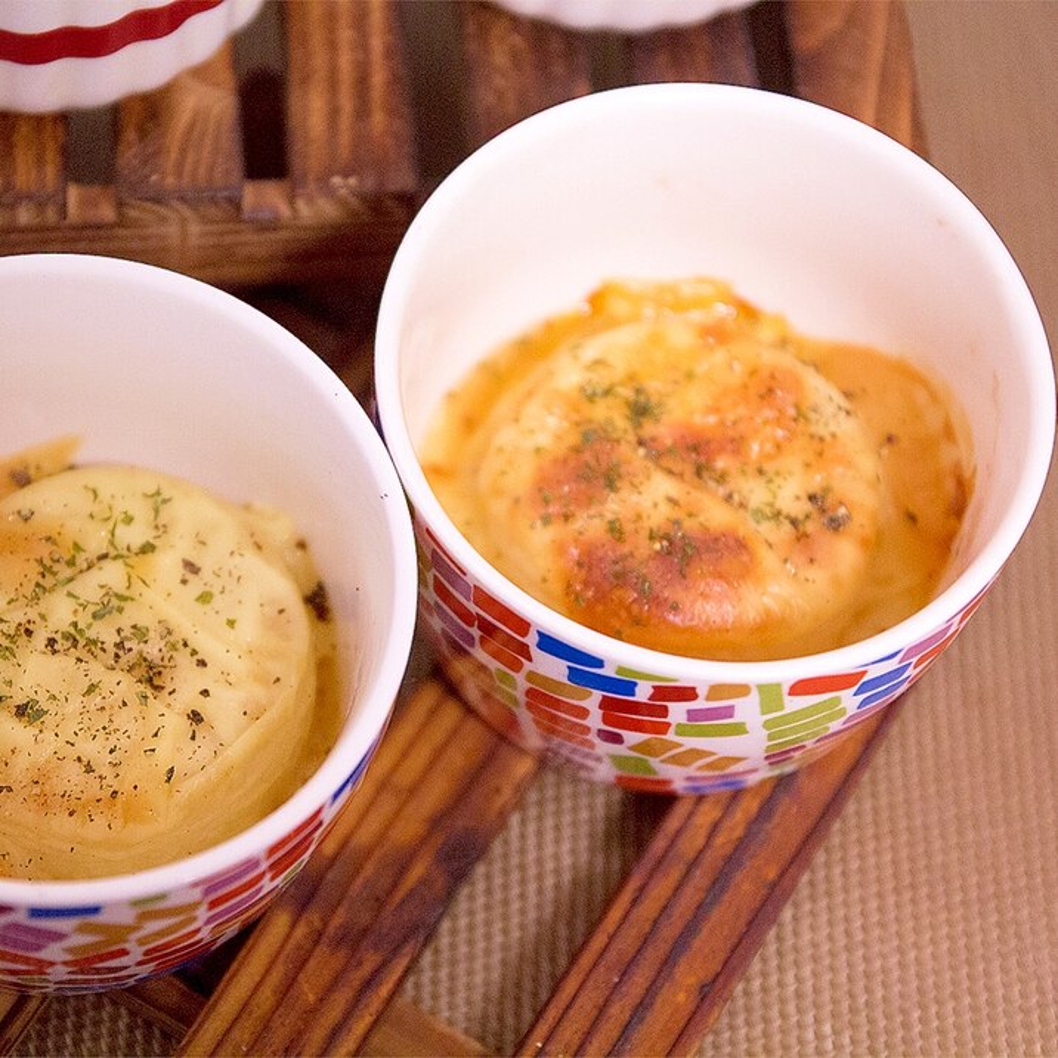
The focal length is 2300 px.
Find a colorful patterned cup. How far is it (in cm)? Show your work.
Pixel: (783, 256)
Edge pixels: (636, 788), (754, 90)
Apparent span = √((754 - 636)² + (788 - 90)²) = 708 px
Actual span ≈ 9.5 cm
Distance from the camera = focal length × actual span / apparent span = 2300 × 9.5 / 708 = 30.9 cm
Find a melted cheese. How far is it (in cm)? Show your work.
Pixel: (704, 476)
Edge pixels: (433, 432), (956, 516)
Apparent span = √((956 - 433)² + (516 - 432)²) = 530 px
Actual span ≈ 7.0 cm
Distance from the camera = focal length × actual span / apparent span = 2300 × 7.0 / 530 = 30.4 cm
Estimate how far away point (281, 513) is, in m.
0.297
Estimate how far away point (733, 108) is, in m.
0.311
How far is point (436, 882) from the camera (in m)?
0.294
